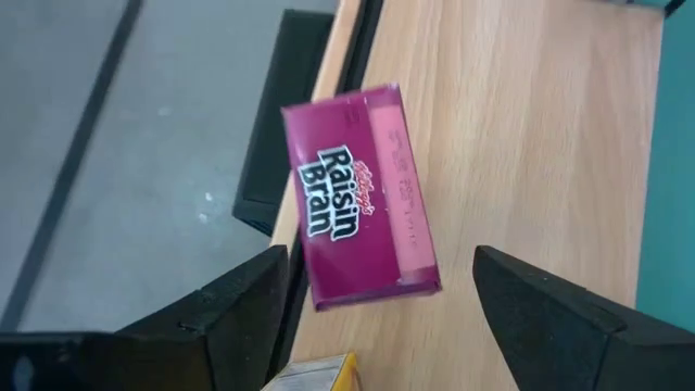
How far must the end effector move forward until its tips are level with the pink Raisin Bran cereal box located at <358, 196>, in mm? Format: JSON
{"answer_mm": 13}
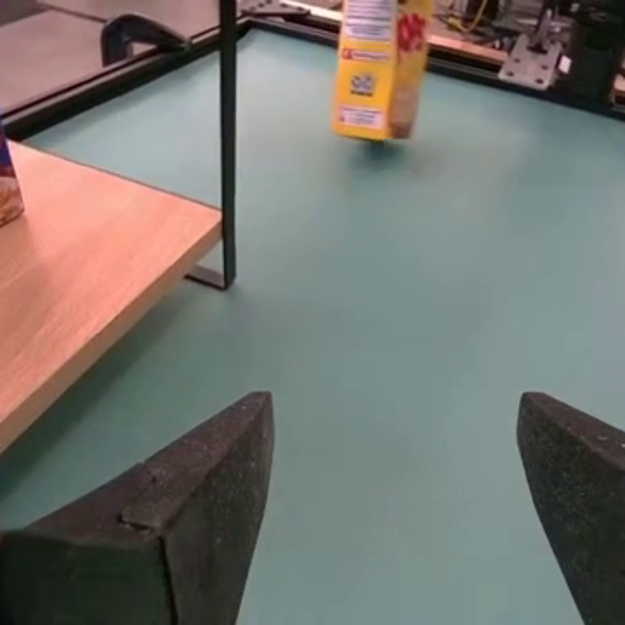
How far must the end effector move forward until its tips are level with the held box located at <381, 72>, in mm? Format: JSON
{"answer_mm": 314}
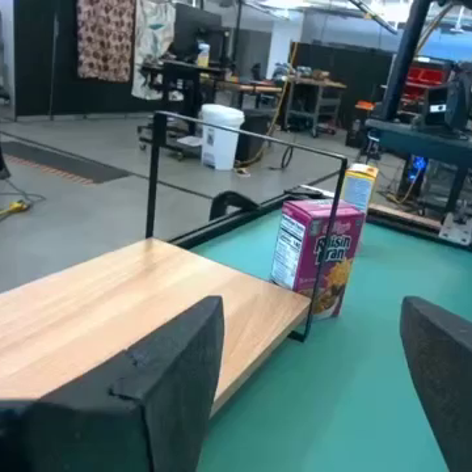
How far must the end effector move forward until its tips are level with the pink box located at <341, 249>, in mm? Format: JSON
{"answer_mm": 298}
